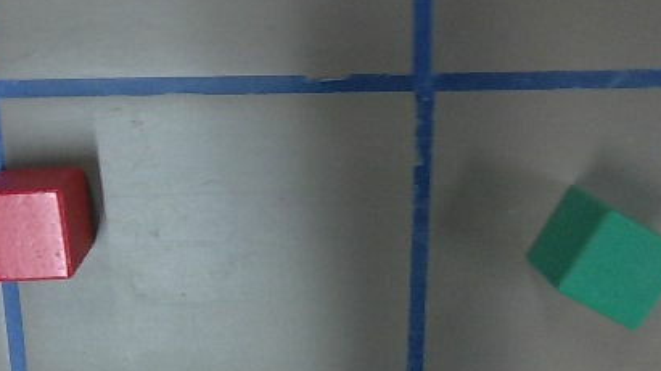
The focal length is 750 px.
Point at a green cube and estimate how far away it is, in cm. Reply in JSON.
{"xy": [603, 260], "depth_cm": 37.4}
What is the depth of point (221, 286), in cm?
44.0
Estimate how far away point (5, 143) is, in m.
0.42
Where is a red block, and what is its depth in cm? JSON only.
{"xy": [29, 212], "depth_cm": 37.8}
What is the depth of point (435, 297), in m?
0.44
